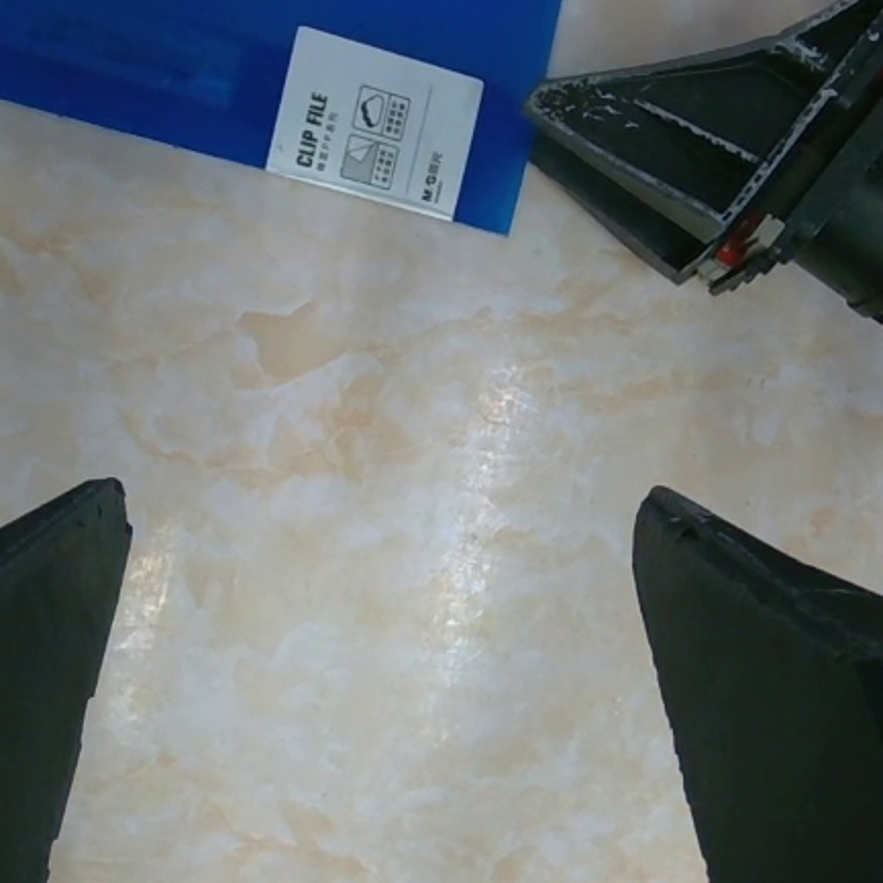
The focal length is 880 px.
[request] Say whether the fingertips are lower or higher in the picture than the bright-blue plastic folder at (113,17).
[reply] lower
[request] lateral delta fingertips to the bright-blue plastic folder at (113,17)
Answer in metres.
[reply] left by 0.092
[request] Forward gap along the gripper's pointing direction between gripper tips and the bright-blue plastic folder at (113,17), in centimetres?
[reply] 22.2
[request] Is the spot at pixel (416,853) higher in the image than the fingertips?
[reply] no
